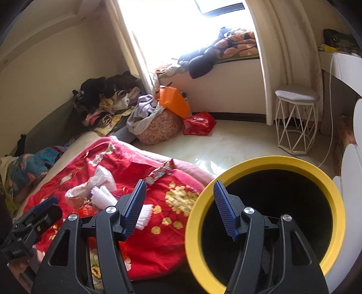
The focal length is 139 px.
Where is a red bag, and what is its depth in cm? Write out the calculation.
Position in the image: (199, 123)
Endpoints: (183, 124), (216, 123)
Size in the image = √((216 − 183)² + (124 − 123)²) = 33 px
Real size ≈ 37.2 cm
Distance from the camera = focal length × real size / size in the image = 139 × 37.2 / 33 = 156.7 cm
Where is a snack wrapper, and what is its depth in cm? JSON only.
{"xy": [160, 173], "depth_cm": 33.0}
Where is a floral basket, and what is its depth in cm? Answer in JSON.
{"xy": [158, 129], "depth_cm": 152.2}
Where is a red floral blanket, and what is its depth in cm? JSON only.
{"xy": [163, 244], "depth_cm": 20.7}
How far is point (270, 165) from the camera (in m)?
0.24
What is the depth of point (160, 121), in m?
1.49
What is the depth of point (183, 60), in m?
1.43
